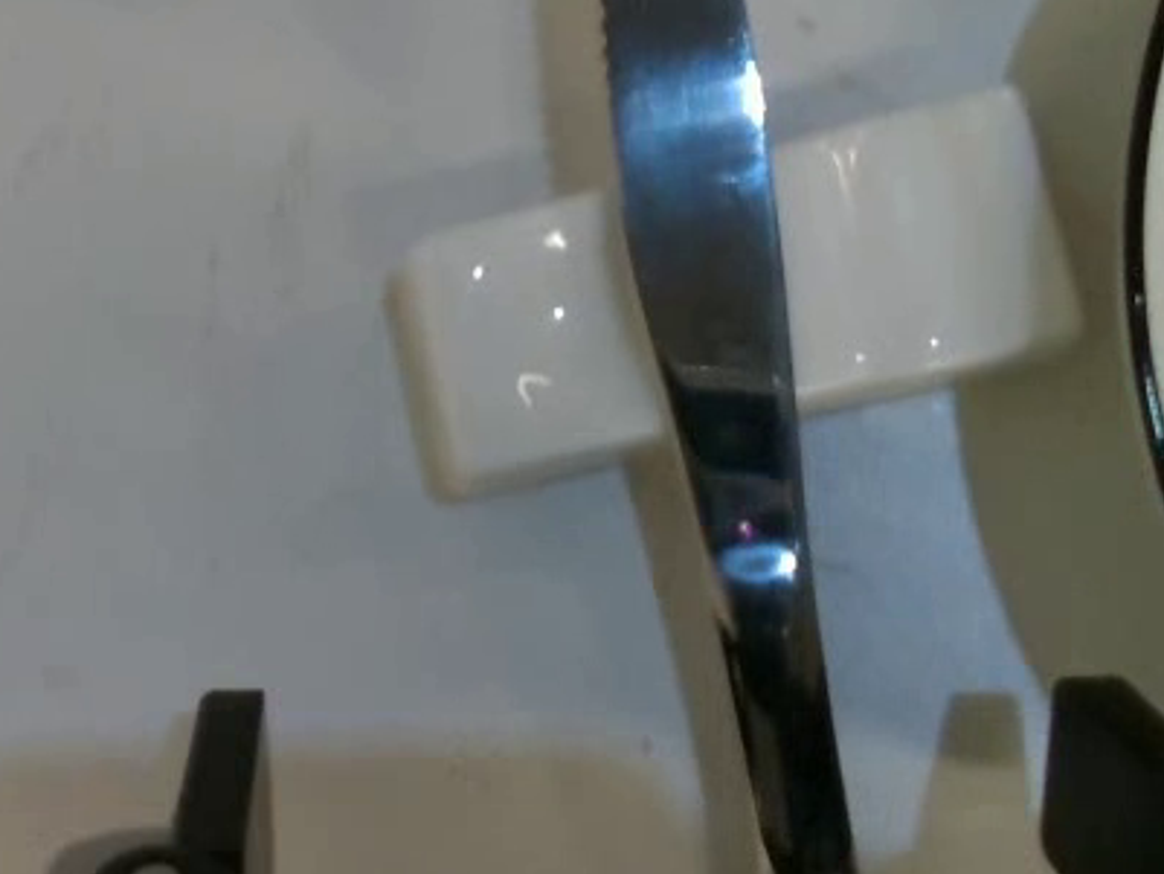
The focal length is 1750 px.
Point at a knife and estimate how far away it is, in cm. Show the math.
Pixel: (680, 47)
Edge pixels: (663, 383), (790, 367)
Span in the image = √((790 − 663)² + (383 − 367)²) = 128 px
Actual span ≈ 1.4 cm
Distance = focal length × actual span ÷ span in the image = 1750 × 1.4 ÷ 128 = 19.1 cm
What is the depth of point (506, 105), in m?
0.228
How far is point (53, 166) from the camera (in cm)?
23.5
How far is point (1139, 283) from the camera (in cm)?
18.5
